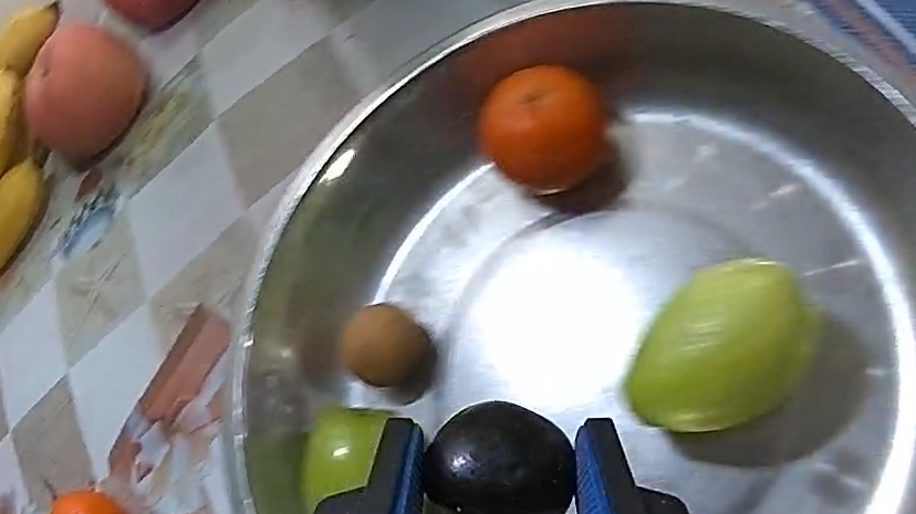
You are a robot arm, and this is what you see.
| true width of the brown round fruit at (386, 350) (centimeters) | 2.8 |
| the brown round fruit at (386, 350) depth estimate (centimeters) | 20.7 |
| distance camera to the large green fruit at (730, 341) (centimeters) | 15.3 |
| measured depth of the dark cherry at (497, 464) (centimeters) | 11.2 |
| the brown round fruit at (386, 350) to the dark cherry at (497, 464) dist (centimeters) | 10.1 |
